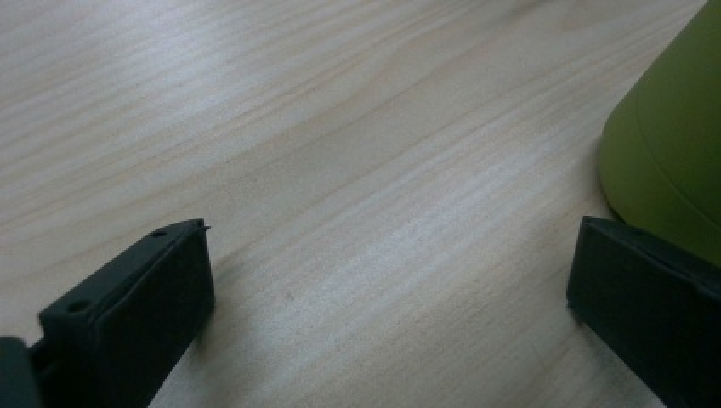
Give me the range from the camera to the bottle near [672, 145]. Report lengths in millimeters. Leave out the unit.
82
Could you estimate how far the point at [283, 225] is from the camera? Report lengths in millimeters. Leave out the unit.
107
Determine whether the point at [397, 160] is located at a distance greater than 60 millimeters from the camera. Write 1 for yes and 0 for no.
1
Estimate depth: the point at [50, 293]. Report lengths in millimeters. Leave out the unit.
97
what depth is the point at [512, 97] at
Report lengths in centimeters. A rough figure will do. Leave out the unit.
13
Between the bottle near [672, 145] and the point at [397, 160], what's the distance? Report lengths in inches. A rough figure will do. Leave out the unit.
3
